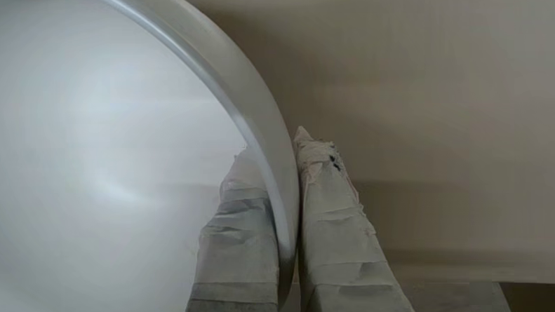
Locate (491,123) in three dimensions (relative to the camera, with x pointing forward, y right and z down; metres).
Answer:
(0.167, 0.076, -0.012)

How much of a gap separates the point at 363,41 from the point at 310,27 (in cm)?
1.9

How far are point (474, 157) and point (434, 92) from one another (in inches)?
1.21

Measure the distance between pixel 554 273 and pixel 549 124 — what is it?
68 millimetres

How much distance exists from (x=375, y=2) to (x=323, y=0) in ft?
0.056

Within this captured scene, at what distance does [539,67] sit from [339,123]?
0.068m

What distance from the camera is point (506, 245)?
18.9cm

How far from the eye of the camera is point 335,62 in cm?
16.4

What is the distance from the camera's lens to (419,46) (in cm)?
15.8

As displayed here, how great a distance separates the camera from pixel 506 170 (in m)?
0.174

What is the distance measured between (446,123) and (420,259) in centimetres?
6.3

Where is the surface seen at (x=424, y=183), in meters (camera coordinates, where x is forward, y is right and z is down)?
(0.181, 0.057, 0.011)

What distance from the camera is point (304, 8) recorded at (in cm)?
15.7

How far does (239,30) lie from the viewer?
16.3cm

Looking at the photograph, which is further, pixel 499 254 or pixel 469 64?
pixel 499 254

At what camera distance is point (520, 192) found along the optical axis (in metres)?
0.178

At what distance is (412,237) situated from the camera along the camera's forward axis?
193 mm

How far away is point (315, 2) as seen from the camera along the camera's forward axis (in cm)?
15.6

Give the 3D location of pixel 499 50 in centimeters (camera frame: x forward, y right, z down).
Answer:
(15.6, 7.4, -3.5)
